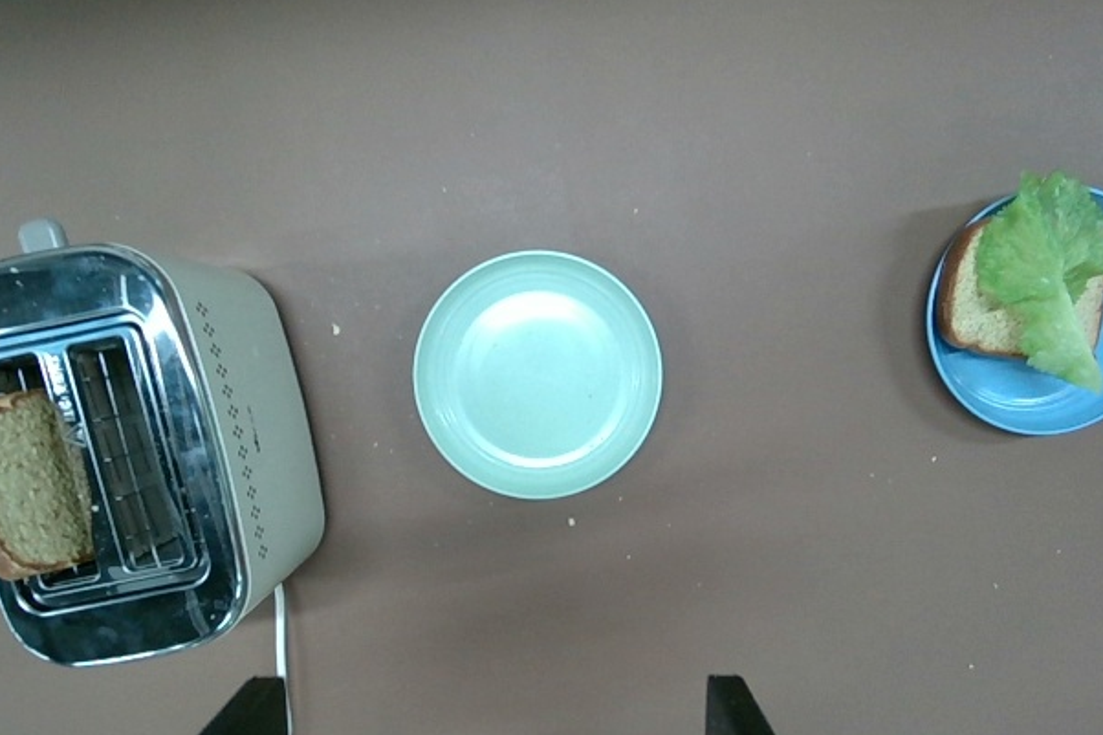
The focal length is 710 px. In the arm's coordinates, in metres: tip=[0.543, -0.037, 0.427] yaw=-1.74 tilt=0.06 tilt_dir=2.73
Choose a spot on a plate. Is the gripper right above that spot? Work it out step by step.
Plate: pixel (535, 367)
Where the gripper would land: (539, 421)
Gap right in the image ≈ -0.003 m
Gap up in the image ≈ 0.045 m
Image right, in the arm's axes = (cos(yaw), sin(yaw)) = (cos(-1.74), sin(-1.74)) = (-0.168, -0.986)
Image up, in the arm's axes = (-sin(yaw), cos(yaw)) = (0.986, -0.168)
Move = gap right × image right + gap up × image up = -0.003 × (-0.168, -0.986) + 0.045 × (0.986, -0.168) = (0.045, -0.005) m
New position = tip + move = (0.543, -0.037) + (0.045, -0.005) = (0.588, -0.042) m
Length of the move = √(0.045² + (-0.005)²) = 0.045 m
Lined up (within 0.02 m)? 0.045 ≥ 0.02, so no
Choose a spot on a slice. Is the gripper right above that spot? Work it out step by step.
Slice: pixel (19, 477)
Where the gripper would land: (539, 421)
Gap right in the image ≈ -0.291 m
Gap up in the image ≈ 0.002 m
Image right, in the arm's axes = (cos(yaw), sin(yaw)) = (cos(-1.74), sin(-1.74)) = (-0.168, -0.986)
Image up, in the arm's axes = (-sin(yaw), cos(yaw)) = (0.986, -0.168)
Move = gap right × image right + gap up × image up = -0.291 × (-0.168, -0.986) + 0.002 × (0.986, -0.168) = (0.051, 0.287) m
New position = tip + move = (0.543, -0.037) + (0.051, 0.287) = (0.594, 0.250) m
Length of the move = √(0.051² + 0.287²) = 0.291 m
Lined up (within 0.02 m)? 0.291 ≥ 0.02, so no
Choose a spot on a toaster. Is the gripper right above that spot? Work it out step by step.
Toaster: pixel (162, 360)
Where the gripper would land: (539, 421)
Gap right in the image ≈ -0.214 m
Gap up in the image ≈ 0.066 m
Image right, in the arm's axes = (cos(yaw), sin(yaw)) = (cos(-1.74), sin(-1.74)) = (-0.168, -0.986)
Image up, in the arm's axes = (-sin(yaw), cos(yaw)) = (0.986, -0.168)
Move = gap right × image right + gap up × image up = -0.214 × (-0.168, -0.986) + 0.066 × (0.986, -0.168) = (0.101, 0.200) m
New position = tip + move = (0.543, -0.037) + (0.101, 0.200) = (0.644, 0.163) m
Length of the move = √(0.101² + 0.200²) = 0.224 m
Lined up (within 0.02 m)? 0.224 ≥ 0.02, so no
